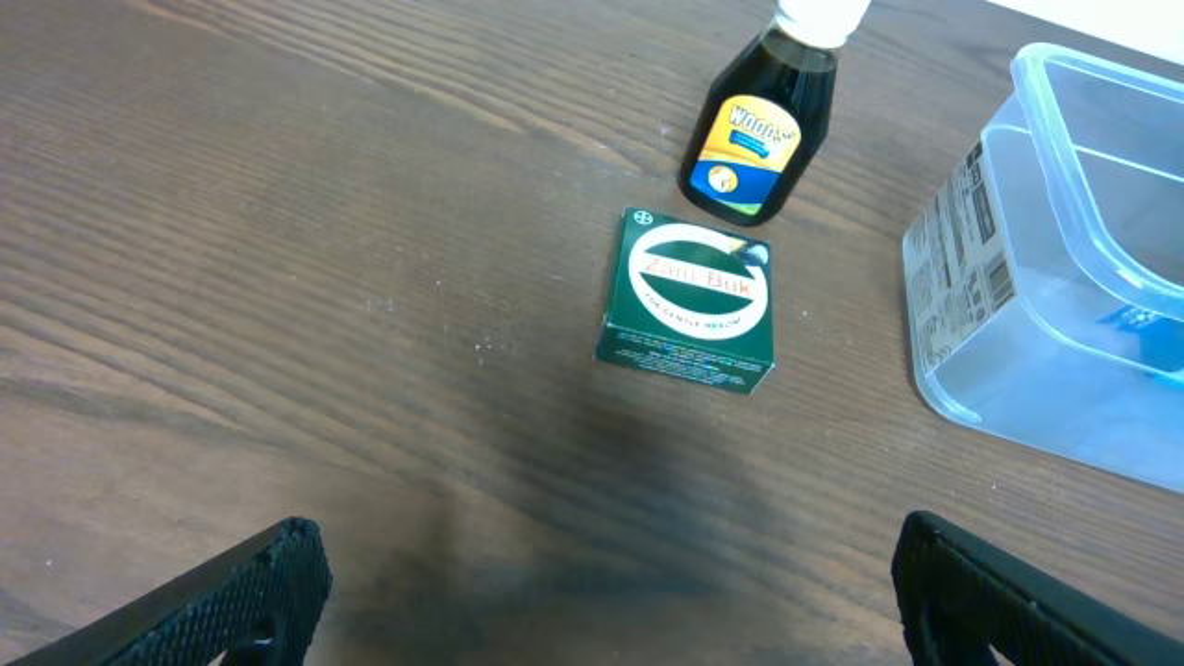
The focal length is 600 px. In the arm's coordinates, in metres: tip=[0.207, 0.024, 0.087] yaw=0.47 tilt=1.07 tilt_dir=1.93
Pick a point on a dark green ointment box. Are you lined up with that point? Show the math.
Dark green ointment box: pixel (689, 308)
Where the gripper would land if lowered straight down: (523, 639)
Gap right in the picture ≈ 0.051 m
Gap up in the picture ≈ 0.110 m
Picture right, in the arm's axes = (cos(yaw), sin(yaw)) = (cos(0.47), sin(0.47)) = (0.892, 0.453)
Picture up, in the arm's axes = (-sin(yaw), cos(yaw)) = (-0.453, 0.892)
Move = gap right · picture right + gap up · picture up = 0.051 · (0.892, 0.453) + 0.110 · (-0.453, 0.892) = (-0.004, 0.121) m
Target = tip + move = (0.207, 0.024) + (-0.004, 0.121) = (0.203, 0.145) m
Distance to move = √((-0.004)² + 0.121²) = 0.121 m
Lined up (within 0.02 m)? 0.121 ≥ 0.02, so no
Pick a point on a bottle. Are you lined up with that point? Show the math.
Bottle: pixel (763, 126)
Where the gripper would land if lowered straight down: (523, 639)
Gap right in the picture ≈ 0.079 m
Gap up in the picture ≈ 0.185 m
Picture right, in the arm's axes = (cos(yaw), sin(yaw)) = (cos(0.47), sin(0.47)) = (0.892, 0.453)
Picture up, in the arm's axes = (-sin(yaw), cos(yaw)) = (-0.453, 0.892)
Move = gap right · picture right + gap up · picture up = 0.079 · (0.892, 0.453) + 0.185 · (-0.453, 0.892) = (-0.013, 0.201) m
Target = tip + move = (0.207, 0.024) + (-0.013, 0.201) = (0.194, 0.225) m
Distance to move = √((-0.013)² + 0.201²) = 0.201 m
Lined up (within 0.02 m)? 0.201 ≥ 0.02, so no
